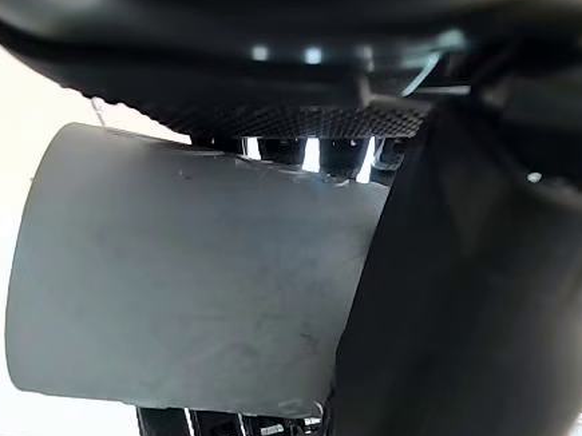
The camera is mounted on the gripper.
- Depth-wise, which is further back, the spot at (x=448, y=56) or the spot at (x=175, y=114)?
- When the spot at (x=448, y=56) and the spot at (x=175, y=114) are compared by camera distance, the farther is the spot at (x=175, y=114).
- depth of the spot at (x=83, y=252)
(Unit: millimetres)
- The spot at (x=83, y=252) appears at a camera distance of 80 mm.
- How far does the camera sit from the spot at (x=75, y=278) (millimetres)?
- In camera coordinates, the spot at (x=75, y=278) has a depth of 79 mm.
